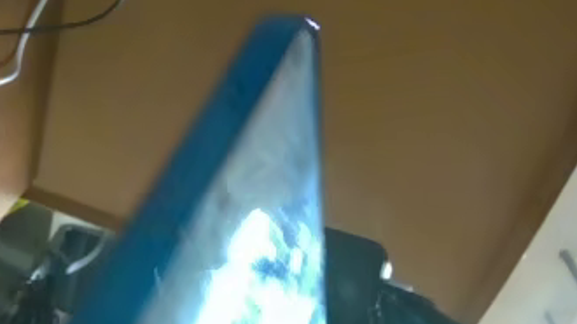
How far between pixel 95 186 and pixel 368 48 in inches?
20.63

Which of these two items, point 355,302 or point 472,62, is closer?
point 355,302

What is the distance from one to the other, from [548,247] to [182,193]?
302.8cm

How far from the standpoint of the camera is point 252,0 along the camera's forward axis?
801mm

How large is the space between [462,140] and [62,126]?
643 mm

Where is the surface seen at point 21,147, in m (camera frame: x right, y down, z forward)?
(-0.416, -0.021, 0.848)

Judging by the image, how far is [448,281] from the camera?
0.989 meters

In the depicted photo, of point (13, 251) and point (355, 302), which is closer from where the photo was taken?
point (355, 302)

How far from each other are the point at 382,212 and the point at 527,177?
0.721 feet

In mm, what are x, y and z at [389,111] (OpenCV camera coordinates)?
(146, -76, 859)

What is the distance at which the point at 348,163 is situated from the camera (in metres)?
0.905

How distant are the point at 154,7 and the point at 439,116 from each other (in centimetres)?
45.1

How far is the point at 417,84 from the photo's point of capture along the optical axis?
838mm

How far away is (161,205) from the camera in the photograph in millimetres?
75

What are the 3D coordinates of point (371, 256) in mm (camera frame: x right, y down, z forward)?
(33, 38, 242)

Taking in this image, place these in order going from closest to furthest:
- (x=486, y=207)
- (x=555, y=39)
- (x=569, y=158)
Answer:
1. (x=555, y=39)
2. (x=569, y=158)
3. (x=486, y=207)

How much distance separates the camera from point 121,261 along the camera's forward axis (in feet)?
0.227

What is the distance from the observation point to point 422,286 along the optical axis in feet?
3.273

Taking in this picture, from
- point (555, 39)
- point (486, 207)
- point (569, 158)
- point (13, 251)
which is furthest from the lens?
point (13, 251)

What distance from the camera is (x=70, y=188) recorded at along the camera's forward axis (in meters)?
0.986

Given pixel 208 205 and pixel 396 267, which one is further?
pixel 396 267

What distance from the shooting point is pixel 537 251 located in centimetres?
284.1

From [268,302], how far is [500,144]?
2.693ft
